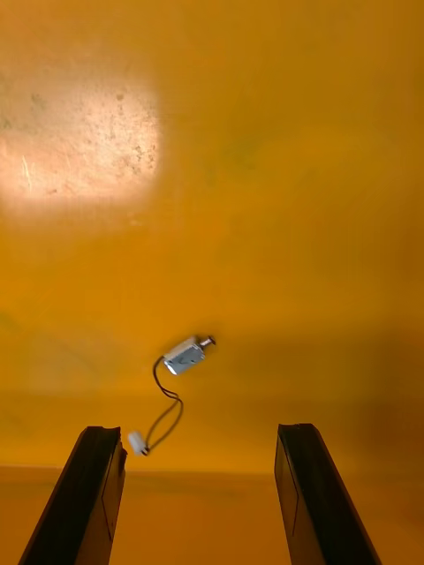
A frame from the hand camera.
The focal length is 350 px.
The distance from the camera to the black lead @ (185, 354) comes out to 7.1 inches.
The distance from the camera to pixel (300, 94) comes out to 6.1 inches.
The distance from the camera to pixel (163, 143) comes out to 6.4 inches.
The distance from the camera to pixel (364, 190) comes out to 6.5 inches.
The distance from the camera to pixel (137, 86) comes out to 6.2 inches.
